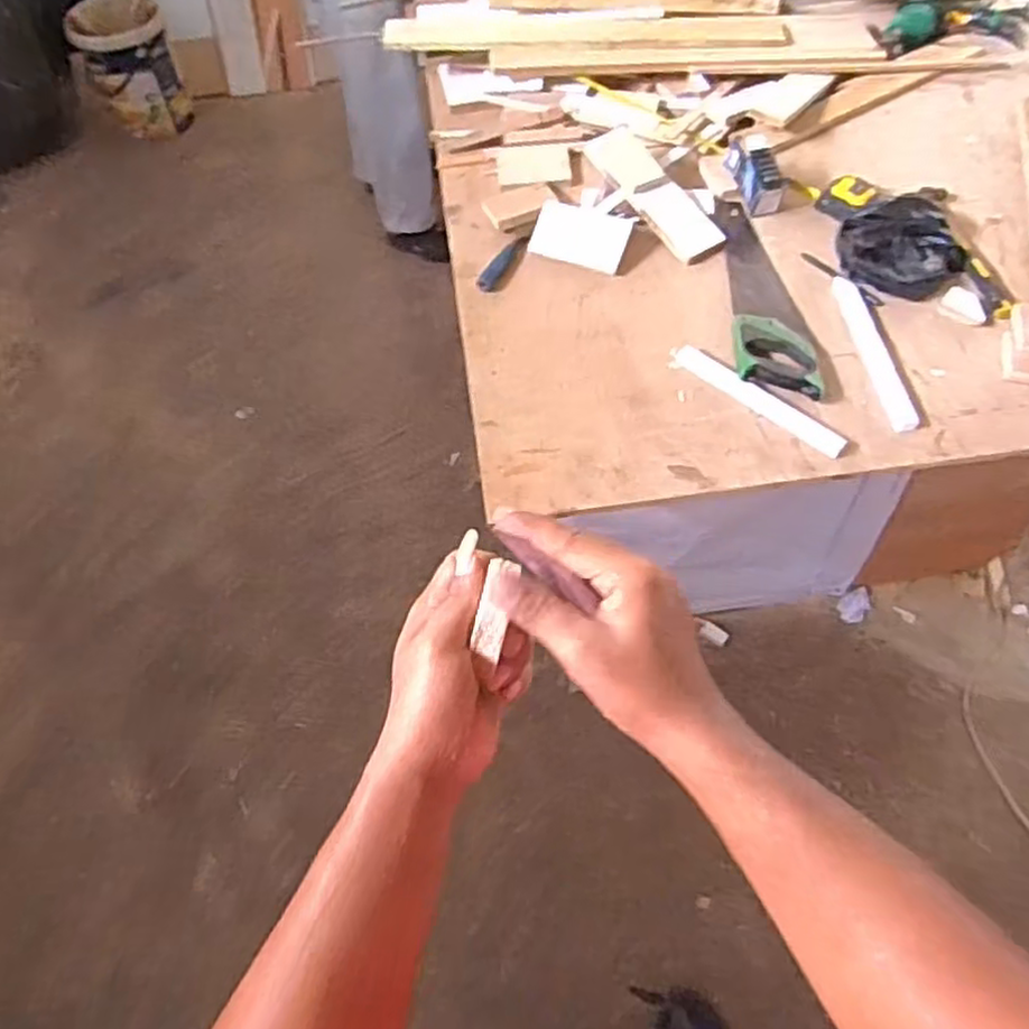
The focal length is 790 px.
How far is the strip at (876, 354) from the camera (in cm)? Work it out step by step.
Endpoints: (839, 276), (909, 432)
Physical size ~ 25.1 cm
Apparent size = sqrt((909 - 839)**2 + (432 - 276)**2) = 171 px
Distance = focal length * physical size / apparent size = 790 * 25.1 / 171 = 116.0 cm
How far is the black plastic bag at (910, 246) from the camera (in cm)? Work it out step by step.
Endpoints: (835, 251), (967, 251)
Physical size ~ 20.7 cm
Apparent size = 967 - 835 = 132 px
Distance = focal length * physical size / apparent size = 790 * 20.7 / 132 = 123.9 cm
